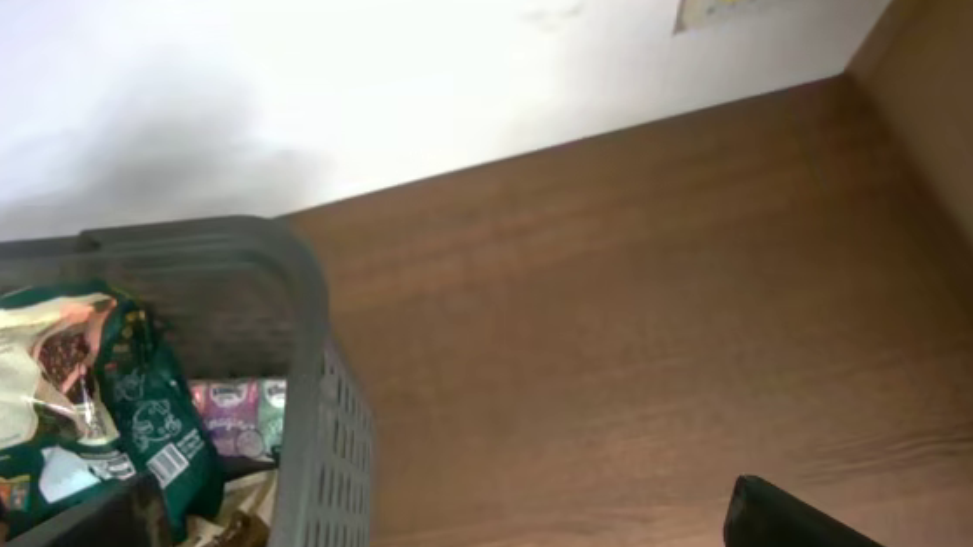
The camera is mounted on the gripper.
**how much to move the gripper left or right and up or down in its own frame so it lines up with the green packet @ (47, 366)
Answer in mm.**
left by 296 mm; down by 147 mm

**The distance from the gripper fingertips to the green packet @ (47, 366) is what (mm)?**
433 mm

